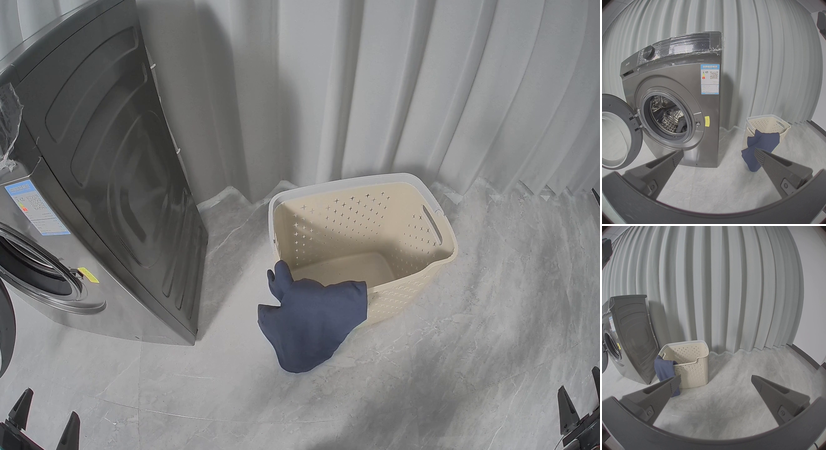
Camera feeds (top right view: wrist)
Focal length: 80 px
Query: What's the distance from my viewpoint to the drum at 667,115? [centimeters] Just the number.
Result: 69.2
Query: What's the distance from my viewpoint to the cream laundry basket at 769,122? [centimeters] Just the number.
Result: 68.5
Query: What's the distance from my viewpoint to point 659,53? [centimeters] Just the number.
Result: 20.7
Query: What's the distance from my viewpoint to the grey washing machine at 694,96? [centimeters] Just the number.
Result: 28.8
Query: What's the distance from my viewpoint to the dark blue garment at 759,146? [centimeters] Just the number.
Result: 41.1
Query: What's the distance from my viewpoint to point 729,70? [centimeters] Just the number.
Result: 70.4
